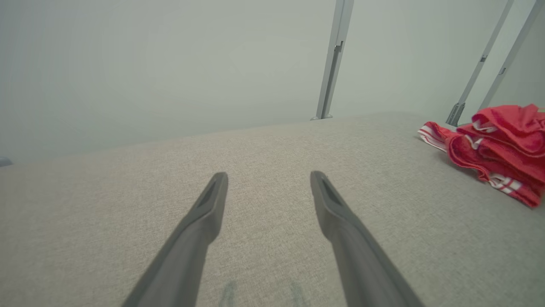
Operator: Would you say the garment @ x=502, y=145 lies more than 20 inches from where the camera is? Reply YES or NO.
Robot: NO.
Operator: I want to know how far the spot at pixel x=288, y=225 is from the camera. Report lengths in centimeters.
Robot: Roughly 20.2 centimeters from the viewpoint.
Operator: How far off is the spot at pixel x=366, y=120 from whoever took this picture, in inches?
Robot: Depth: 18.9 inches.
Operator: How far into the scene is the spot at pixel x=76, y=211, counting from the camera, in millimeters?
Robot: I'd estimate 200 millimeters.
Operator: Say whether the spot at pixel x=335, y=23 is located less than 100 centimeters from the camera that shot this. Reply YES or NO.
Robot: YES.
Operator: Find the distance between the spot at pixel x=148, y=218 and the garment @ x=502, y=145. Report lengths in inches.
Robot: About 17.5 inches.
